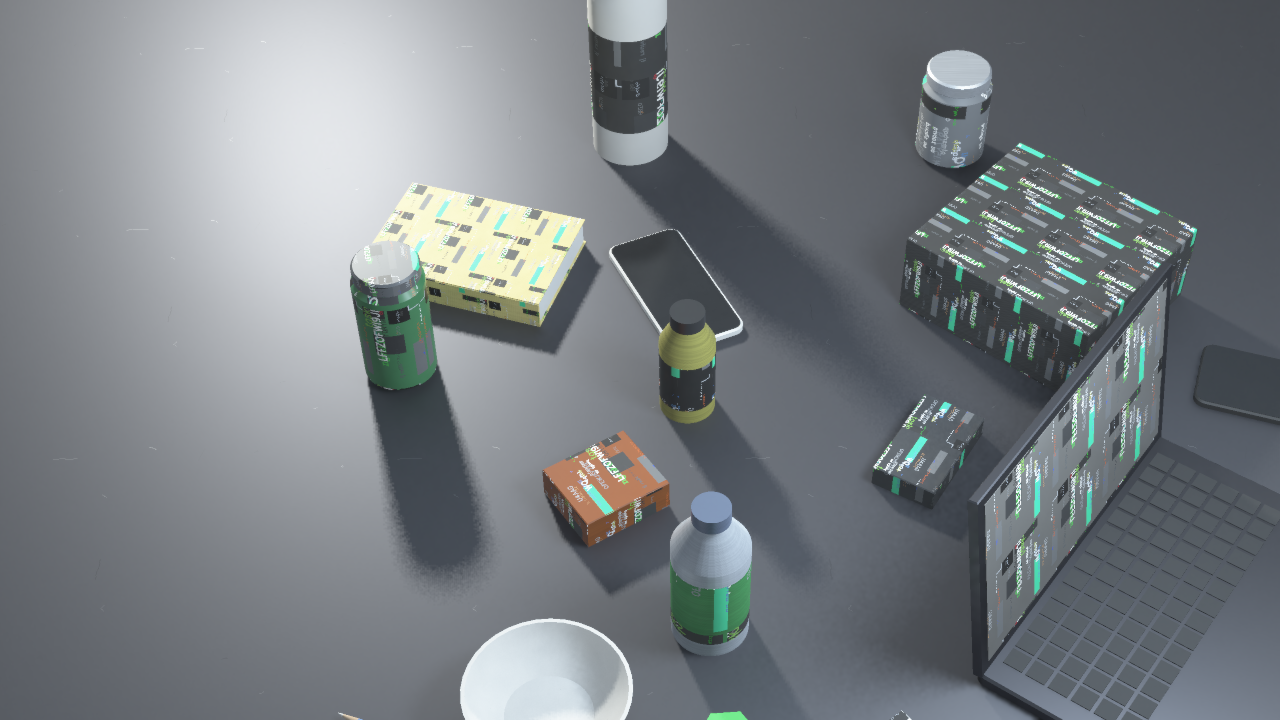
Input: Measured from the camera, is the bottle seen at (x=710, y=578) farther than the box seen at (x=1039, y=262)? True or false?
Output: False
Input: Measured from the camera, is the phone seen at (x=671, y=279) farther than the spot at (x=846, y=38)? True or false?
Output: False
Input: Measured from the camera, is the spot at (x=1251, y=84) farther than the spot at (x=865, y=339)? True or false?
Output: True
Input: Measured from the camera, is the spot at (x=656, y=218) farther than the spot at (x=367, y=583)? True or false?
Output: True
Input: the camera and the spot at (x=422, y=369) more than 3m apart? True or false?
Output: False
Input: Work out how far the spot at (x=1079, y=603) is from the camera's viewpoint.
Output: It's about 1.40m away.
